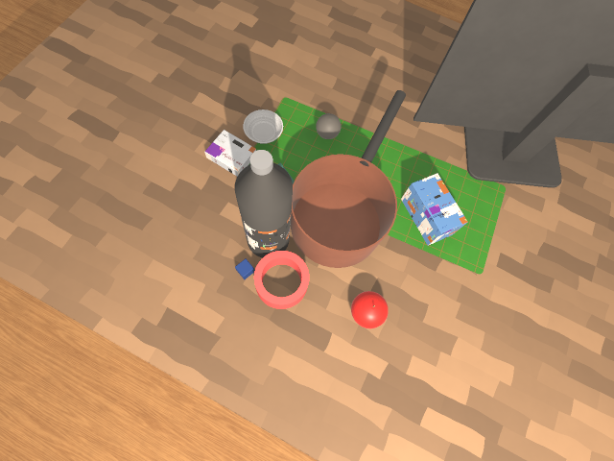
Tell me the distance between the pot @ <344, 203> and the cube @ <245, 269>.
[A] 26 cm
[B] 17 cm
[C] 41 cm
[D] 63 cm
A
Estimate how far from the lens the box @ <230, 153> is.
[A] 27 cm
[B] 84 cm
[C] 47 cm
B
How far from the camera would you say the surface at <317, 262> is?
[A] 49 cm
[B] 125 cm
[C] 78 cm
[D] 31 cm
C
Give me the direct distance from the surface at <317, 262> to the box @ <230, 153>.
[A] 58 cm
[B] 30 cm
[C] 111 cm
B
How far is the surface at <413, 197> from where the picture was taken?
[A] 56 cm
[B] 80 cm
B
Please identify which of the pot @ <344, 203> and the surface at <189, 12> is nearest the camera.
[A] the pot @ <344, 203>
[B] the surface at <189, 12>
A
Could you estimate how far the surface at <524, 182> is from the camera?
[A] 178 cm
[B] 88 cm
B
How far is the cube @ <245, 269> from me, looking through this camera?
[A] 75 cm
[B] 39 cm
A
